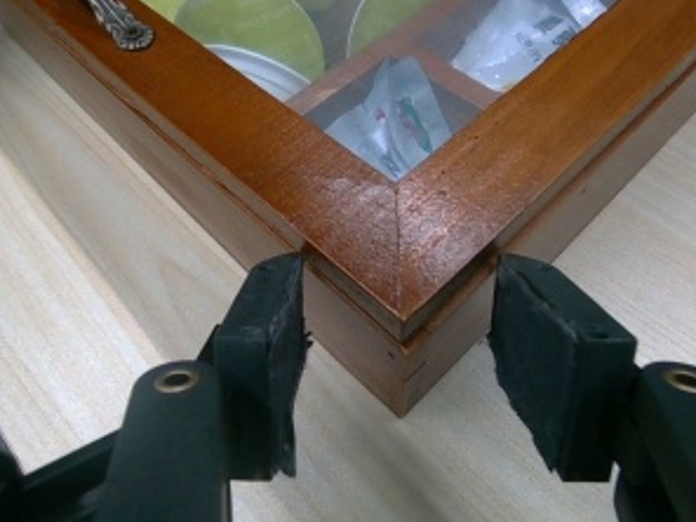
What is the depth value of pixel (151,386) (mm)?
67 mm
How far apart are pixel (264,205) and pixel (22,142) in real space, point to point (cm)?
16.7 cm
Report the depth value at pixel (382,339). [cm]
8.9 cm
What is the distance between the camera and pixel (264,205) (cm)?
9.1 cm
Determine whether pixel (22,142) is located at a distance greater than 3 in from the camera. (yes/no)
yes
